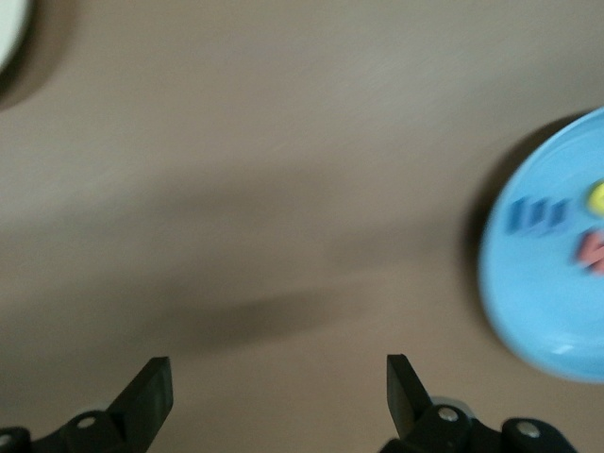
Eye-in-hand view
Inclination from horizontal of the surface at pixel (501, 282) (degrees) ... 30
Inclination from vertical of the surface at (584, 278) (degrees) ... 89
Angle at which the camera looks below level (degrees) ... 77
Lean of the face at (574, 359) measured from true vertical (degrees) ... 49
